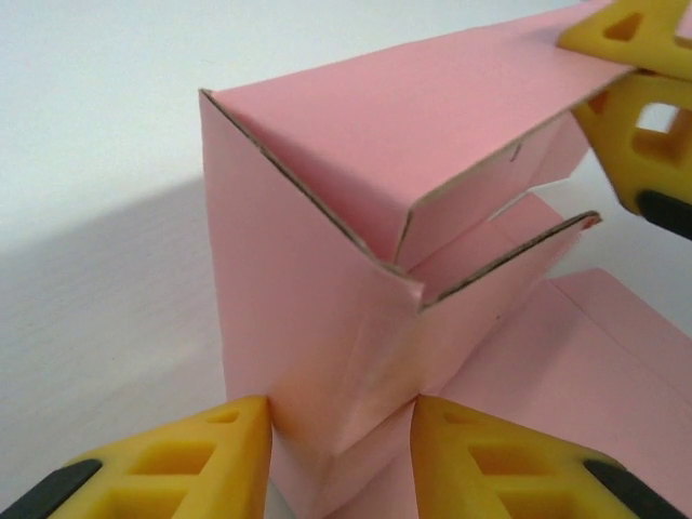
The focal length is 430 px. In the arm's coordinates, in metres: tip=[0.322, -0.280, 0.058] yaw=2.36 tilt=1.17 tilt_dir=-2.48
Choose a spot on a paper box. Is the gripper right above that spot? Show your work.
Paper box: at (324, 216)
Spot straight below the gripper: (350, 416)
Offset right in the image ≈ -0.020 m
Offset up in the image ≈ 0.004 m
Image right, in the arm's axes = (cos(yaw), sin(yaw)) = (cos(2.36), sin(2.36)) = (-0.710, 0.704)
Image up, in the arm's axes = (-sin(yaw), cos(yaw)) = (-0.704, -0.710)
Move = offset right * image right + offset up * image up = -0.020 * (-0.710, 0.704) + 0.004 * (-0.704, -0.710) = (0.011, -0.017) m
New position = tip + move = (0.322, -0.280) + (0.011, -0.017) = (0.333, -0.297) m
Length of the move = sqrt(0.011^2 + (-0.017)^2) = 0.02025 m
Lined up (within 0.02 m)? 0.02025 >= 0.02, so no
